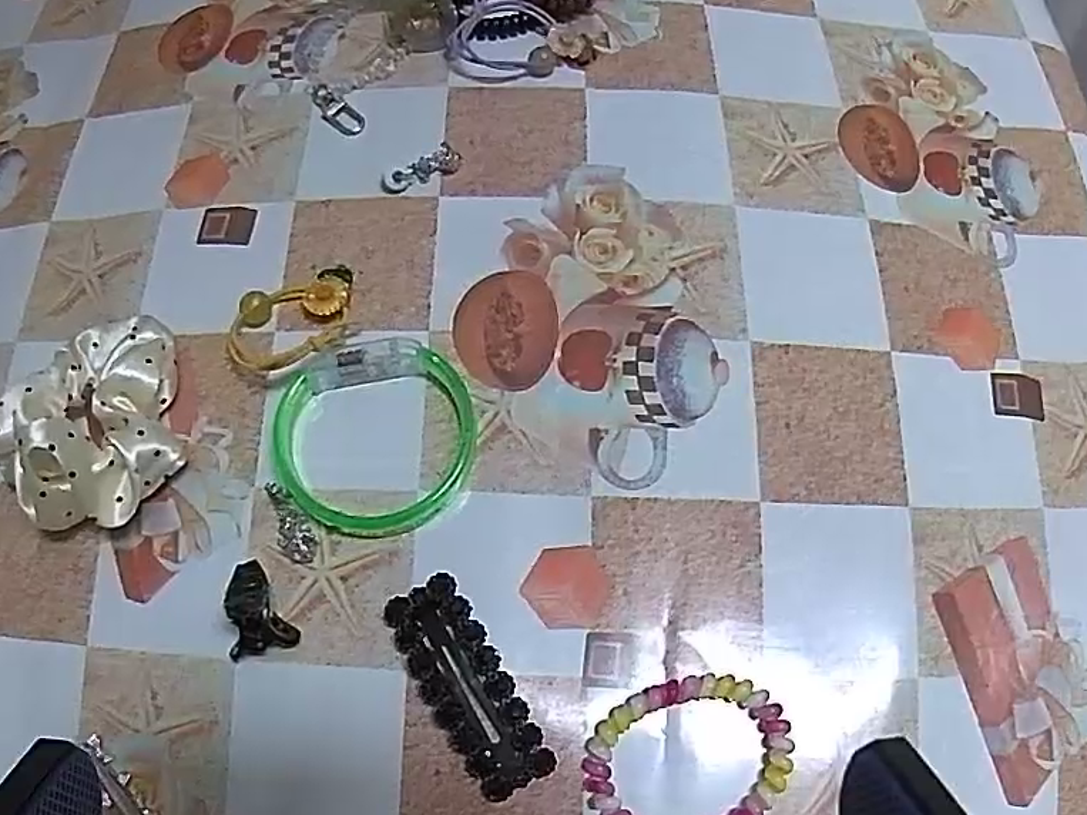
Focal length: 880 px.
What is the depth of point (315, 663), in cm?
31.1
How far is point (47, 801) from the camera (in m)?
0.093
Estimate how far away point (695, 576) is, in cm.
31.0
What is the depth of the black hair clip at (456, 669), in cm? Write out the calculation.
Physical size ≈ 8.0 cm
Edges: (410, 590), (524, 786)
Size in pixels = sqrt((524 - 410)^2 + (786 - 590)^2) = 227 px
Depth = focal length * physical size / size in pixels = 880 * 8.0 / 227 = 31.0 cm
